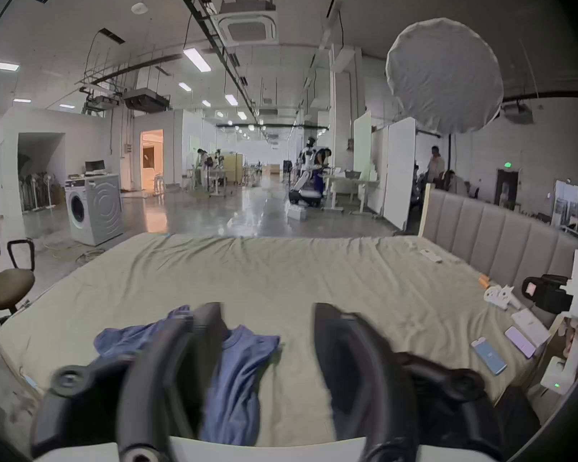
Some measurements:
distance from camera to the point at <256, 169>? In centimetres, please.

719 centimetres.

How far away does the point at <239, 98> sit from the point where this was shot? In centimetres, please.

670 centimetres.

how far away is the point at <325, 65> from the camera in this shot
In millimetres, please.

5474 millimetres.

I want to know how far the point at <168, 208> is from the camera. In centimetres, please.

396 centimetres.

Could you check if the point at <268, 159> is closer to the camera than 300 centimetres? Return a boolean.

False

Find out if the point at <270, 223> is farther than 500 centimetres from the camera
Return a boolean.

False

